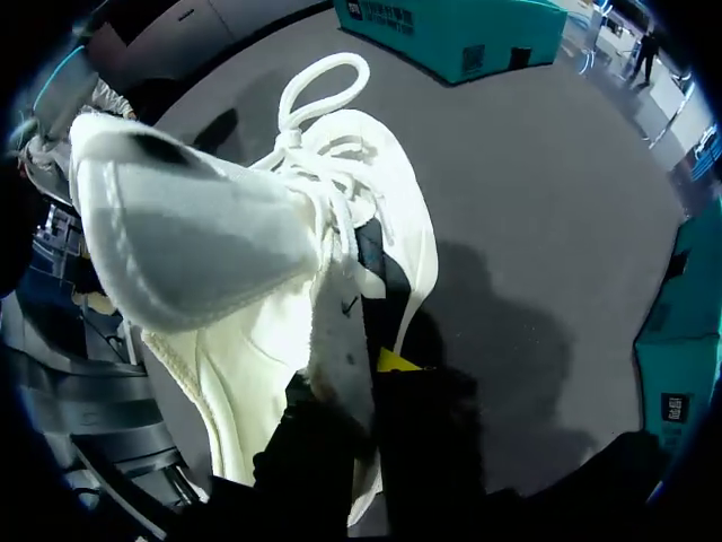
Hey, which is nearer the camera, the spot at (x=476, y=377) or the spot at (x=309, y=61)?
the spot at (x=476, y=377)
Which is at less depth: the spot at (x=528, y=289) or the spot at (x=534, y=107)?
the spot at (x=528, y=289)
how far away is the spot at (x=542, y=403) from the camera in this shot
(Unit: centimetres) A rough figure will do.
14 cm
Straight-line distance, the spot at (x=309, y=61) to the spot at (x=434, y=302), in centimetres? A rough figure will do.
45 cm
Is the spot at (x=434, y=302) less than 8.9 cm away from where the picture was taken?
no
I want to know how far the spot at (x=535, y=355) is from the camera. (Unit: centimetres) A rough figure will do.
16 cm
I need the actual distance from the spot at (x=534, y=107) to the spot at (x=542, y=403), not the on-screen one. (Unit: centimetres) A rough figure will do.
35 cm
